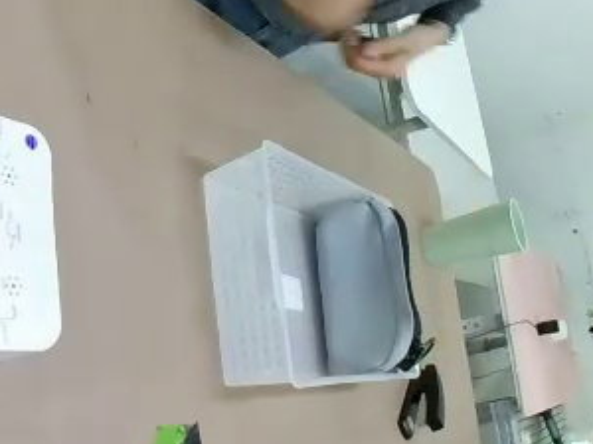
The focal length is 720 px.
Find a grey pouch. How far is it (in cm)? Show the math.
Pixel: (360, 233)
Edge pixels: (364, 201), (381, 371)
Span in the image = sqrt((381 - 364)**2 + (371 - 201)**2) = 171 px
Real span ~ 18.7 cm
Depth = focal length * real span / span in the image = 720 * 18.7 / 171 = 78.7 cm
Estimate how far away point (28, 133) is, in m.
0.404
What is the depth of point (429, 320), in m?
1.093
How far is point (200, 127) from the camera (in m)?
0.659
